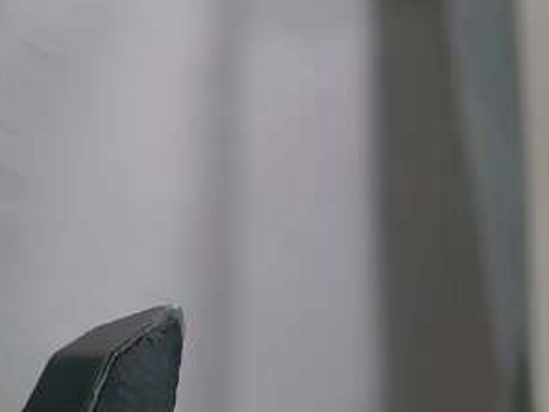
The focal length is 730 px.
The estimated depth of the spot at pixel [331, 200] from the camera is fifteen centimetres.
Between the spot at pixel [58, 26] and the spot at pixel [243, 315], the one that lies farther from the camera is the spot at pixel [58, 26].
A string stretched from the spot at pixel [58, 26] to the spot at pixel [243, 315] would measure nine centimetres.
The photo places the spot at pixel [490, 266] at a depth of fourteen centimetres.
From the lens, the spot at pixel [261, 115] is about sixteen centimetres away.
